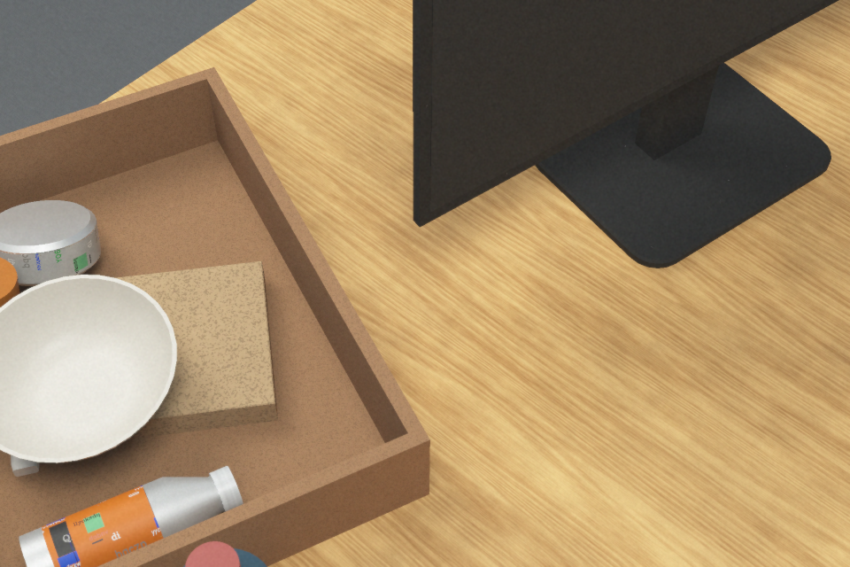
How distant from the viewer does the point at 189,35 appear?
2.19m

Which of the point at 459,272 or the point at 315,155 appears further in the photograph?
the point at 315,155

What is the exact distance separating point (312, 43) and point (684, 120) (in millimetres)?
356

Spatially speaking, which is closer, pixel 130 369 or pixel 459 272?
pixel 130 369

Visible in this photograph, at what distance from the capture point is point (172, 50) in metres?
2.17

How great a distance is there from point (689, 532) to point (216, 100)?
0.51 meters

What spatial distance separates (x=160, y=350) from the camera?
87.7cm

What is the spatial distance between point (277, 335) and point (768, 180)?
433 millimetres

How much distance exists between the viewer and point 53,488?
870mm

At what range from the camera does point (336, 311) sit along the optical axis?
0.88 metres

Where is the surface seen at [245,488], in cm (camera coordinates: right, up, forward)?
(-12.6, -14.4, 87.1)

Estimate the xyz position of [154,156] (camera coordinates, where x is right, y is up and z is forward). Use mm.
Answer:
(-232, 109, 1058)

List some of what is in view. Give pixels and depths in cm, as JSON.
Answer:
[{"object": "bowl", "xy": [81, 367], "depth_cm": 89.3}, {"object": "monitor", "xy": [588, 78], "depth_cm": 89.0}]

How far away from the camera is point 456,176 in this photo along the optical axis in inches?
34.32

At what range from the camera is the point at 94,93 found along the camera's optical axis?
6.888 ft

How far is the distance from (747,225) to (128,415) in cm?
52.1

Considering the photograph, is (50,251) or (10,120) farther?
(10,120)

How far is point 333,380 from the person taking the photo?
0.93 meters
